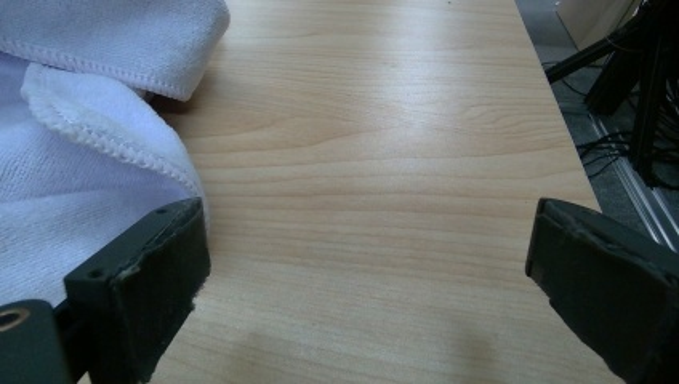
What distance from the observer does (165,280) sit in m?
0.07

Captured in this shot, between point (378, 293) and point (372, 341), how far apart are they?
17 millimetres

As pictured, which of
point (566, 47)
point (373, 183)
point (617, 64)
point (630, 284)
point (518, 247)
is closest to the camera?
point (630, 284)

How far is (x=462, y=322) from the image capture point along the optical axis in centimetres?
11.6

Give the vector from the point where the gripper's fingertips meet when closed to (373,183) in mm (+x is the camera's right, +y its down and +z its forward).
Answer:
(7, -10, 43)

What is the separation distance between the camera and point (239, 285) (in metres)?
0.12

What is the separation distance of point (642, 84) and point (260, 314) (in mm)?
1296

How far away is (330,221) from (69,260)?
0.09m

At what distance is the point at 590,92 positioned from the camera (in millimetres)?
1199

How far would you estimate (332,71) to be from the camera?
0.22 metres

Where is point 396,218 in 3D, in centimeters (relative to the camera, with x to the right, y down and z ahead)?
(2.4, 1.1, 14.3)

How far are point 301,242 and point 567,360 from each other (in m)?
0.10

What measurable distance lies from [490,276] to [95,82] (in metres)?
0.17

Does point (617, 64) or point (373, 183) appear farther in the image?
point (617, 64)

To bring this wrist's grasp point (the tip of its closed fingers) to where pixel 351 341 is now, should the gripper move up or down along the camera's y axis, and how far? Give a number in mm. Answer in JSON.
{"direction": "down", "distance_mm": 42}

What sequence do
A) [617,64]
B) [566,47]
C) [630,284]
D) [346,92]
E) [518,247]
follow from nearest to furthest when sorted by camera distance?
[630,284] → [518,247] → [346,92] → [617,64] → [566,47]

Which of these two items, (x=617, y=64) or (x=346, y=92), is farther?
(x=617, y=64)

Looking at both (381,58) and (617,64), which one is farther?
(617,64)

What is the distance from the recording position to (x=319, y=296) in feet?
0.40

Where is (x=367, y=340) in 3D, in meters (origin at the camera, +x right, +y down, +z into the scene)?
(0.009, 0.048, 0.112)

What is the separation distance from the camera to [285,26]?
0.842ft

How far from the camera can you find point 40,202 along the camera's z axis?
0.12 meters

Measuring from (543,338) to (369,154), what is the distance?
100mm

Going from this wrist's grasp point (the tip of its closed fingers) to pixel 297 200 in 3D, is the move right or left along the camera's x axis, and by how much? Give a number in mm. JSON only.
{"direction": "left", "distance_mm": 27}

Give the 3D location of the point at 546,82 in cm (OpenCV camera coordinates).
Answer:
(12.6, -6.6, 20.9)

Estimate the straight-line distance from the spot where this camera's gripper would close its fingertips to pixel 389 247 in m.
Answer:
0.03

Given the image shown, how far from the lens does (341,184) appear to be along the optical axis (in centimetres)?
15.5
